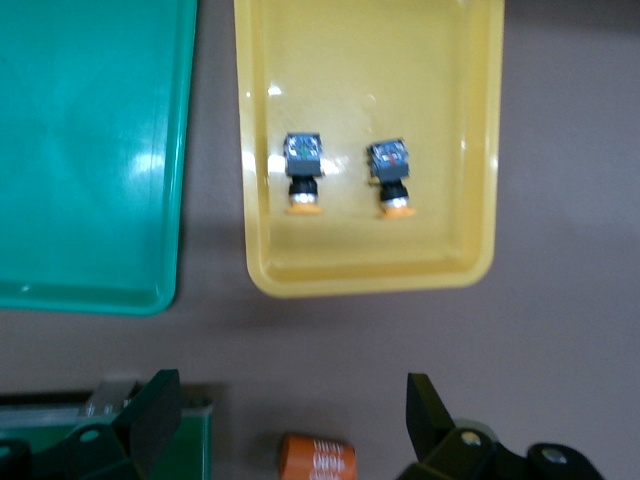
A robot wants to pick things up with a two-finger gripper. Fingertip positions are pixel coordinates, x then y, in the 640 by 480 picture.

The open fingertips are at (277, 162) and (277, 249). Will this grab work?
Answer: No

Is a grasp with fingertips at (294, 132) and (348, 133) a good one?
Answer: No

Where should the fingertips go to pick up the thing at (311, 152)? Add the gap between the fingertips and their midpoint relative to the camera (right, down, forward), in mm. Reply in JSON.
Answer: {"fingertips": [[275, 176], [329, 175]], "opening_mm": 56, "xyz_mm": [-20, -68, 400]}

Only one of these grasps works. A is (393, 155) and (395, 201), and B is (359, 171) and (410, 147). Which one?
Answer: B

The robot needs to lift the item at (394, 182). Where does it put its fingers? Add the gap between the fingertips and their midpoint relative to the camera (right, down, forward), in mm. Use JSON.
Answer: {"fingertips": [[365, 188], [412, 173]], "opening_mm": 54, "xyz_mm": [71, -65, 415]}

